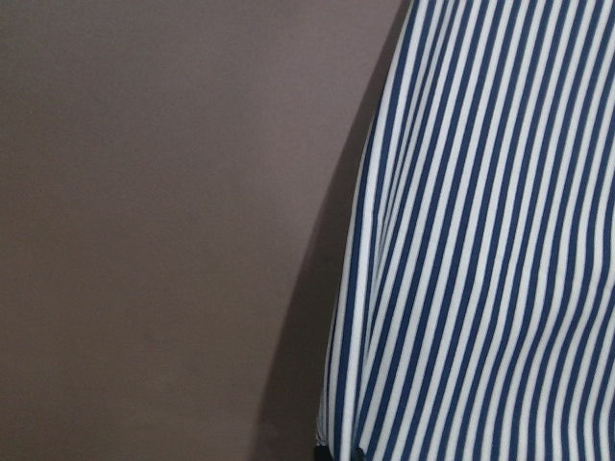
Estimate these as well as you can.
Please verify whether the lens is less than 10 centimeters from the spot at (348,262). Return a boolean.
False
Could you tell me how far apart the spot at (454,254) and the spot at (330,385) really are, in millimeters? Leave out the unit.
76
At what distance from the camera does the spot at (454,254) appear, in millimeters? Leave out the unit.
183
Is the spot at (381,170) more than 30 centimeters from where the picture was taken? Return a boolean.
False
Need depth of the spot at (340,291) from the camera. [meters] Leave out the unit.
0.153
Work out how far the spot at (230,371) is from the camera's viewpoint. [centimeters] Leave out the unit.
18.1
